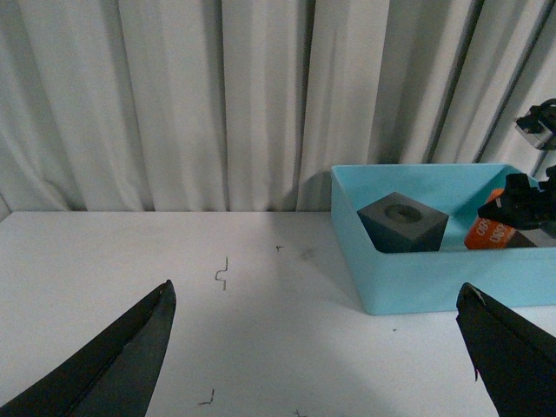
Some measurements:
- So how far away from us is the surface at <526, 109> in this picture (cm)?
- 52.7 cm.
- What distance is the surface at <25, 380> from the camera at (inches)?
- Estimated at 13.8 in.
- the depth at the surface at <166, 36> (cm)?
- That's 45.3 cm.
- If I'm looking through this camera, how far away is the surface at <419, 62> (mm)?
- The surface at <419, 62> sits about 499 mm away.
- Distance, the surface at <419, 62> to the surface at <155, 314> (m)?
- 0.534 m or so.
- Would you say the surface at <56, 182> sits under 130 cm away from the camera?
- Yes
